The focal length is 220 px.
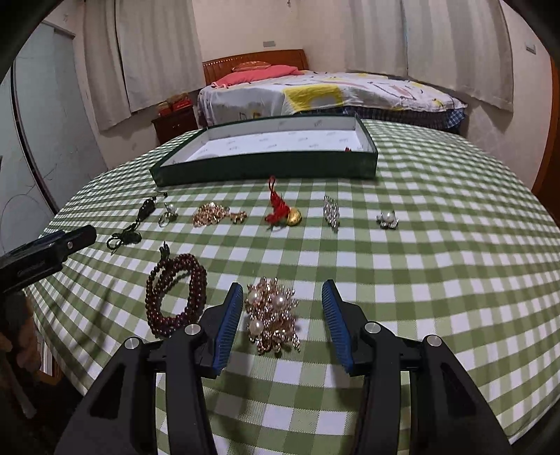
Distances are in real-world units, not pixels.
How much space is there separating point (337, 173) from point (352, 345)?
0.683 ft

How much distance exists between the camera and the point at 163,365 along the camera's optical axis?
0.201 feet

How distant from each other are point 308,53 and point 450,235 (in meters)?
3.099

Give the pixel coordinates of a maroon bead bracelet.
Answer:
[174,290]

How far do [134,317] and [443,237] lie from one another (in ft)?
0.917

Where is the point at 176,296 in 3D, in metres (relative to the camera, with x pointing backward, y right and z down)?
(-0.151, -0.084, 0.049)

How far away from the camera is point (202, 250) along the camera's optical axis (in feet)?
0.608

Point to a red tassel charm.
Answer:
(281, 209)

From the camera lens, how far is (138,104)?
63.86 inches

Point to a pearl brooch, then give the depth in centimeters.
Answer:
(386, 220), 17.7 centimeters

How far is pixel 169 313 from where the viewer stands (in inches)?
5.48

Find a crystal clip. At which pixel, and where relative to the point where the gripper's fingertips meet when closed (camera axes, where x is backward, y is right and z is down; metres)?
(331, 211), offset (-0.069, 0.045, -0.058)

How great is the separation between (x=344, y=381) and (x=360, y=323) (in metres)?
0.046

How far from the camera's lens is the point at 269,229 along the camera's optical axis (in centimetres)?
19.5

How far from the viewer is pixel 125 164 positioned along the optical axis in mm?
473

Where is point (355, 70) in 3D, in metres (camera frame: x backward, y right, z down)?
(-1.600, 0.733, -1.654)

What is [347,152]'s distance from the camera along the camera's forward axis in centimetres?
21.9

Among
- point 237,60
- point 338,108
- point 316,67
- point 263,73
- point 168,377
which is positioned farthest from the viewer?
point 316,67

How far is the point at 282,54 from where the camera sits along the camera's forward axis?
206.1 centimetres

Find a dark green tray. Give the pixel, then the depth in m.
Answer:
(265, 170), 0.256 m

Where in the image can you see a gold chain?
(209,214)

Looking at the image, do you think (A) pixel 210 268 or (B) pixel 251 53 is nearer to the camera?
(A) pixel 210 268

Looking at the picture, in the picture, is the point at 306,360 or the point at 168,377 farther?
the point at 306,360
